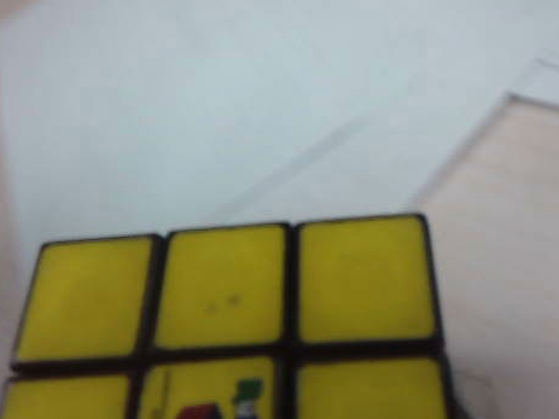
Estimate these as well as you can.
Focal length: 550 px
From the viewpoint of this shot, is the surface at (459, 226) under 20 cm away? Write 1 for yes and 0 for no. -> 1
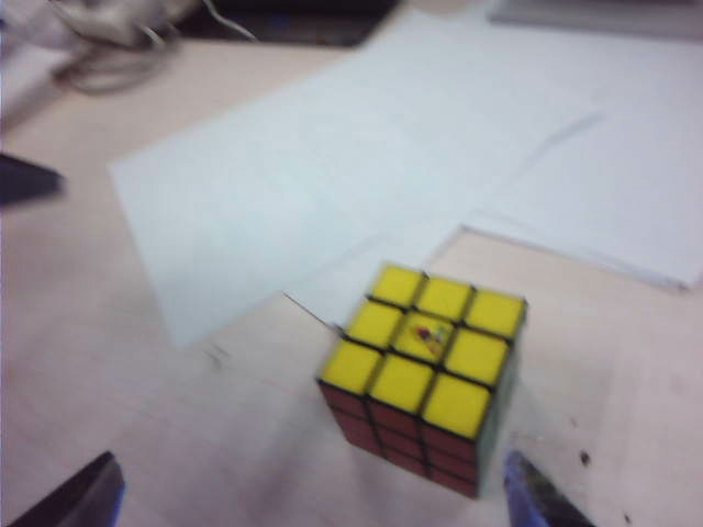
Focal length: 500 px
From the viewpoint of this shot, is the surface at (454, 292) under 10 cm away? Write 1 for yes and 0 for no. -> 0
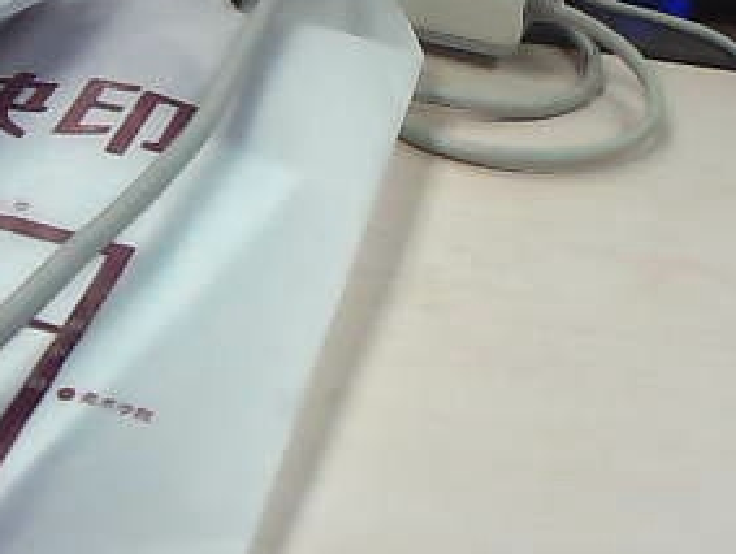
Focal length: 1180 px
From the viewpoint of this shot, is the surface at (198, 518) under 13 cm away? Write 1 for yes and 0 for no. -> 0
